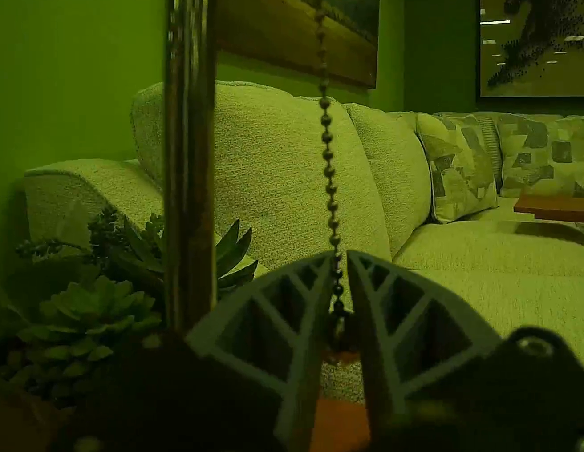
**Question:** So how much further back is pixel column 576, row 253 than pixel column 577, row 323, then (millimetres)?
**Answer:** 446 mm

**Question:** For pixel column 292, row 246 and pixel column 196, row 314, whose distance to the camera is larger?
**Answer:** pixel column 292, row 246

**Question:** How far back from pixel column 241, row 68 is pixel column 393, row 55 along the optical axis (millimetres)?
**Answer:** 1276 mm

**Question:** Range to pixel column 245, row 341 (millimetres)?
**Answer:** 98 mm

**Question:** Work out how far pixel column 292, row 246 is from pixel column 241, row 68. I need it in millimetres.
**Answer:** 621 mm

